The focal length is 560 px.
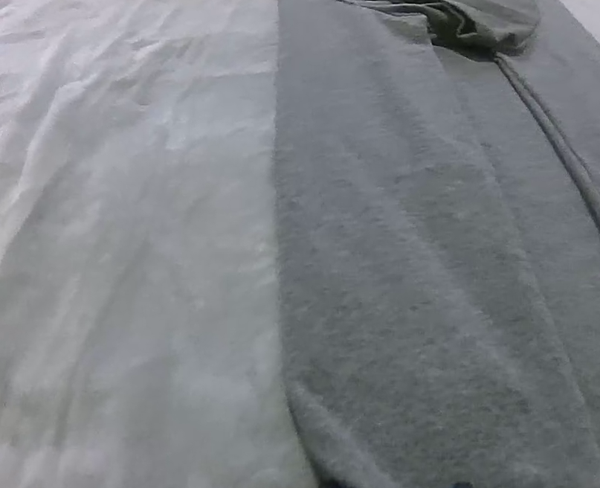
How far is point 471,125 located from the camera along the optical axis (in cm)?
29.4

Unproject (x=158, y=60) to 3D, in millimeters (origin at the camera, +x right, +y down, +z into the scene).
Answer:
(-95, -123, 350)

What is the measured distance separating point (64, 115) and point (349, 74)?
0.549ft

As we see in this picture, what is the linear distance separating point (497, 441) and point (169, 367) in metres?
0.11

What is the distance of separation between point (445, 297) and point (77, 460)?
0.459 ft

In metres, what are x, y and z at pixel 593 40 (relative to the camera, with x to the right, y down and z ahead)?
(0.239, -0.190, 0.416)

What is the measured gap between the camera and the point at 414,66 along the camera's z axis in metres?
0.34

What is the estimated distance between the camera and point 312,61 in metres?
0.34

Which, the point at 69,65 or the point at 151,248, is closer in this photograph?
the point at 151,248

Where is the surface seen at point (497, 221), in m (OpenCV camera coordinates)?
(0.084, -0.012, 0.231)

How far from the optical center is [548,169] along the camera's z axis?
0.896ft

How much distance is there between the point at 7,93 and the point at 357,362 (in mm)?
301

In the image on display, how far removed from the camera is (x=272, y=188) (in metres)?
0.25

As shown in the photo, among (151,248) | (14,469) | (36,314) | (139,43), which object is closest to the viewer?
(14,469)

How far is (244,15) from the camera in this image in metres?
0.41

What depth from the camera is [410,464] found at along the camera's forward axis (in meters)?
0.15

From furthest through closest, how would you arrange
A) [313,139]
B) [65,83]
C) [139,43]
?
1. [139,43]
2. [65,83]
3. [313,139]

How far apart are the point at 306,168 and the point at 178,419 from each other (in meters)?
0.13

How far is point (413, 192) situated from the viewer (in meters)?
0.25

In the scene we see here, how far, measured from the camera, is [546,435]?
0.16 metres

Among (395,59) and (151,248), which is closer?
(151,248)

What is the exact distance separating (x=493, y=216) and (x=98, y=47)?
300 mm

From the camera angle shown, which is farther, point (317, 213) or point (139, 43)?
point (139, 43)
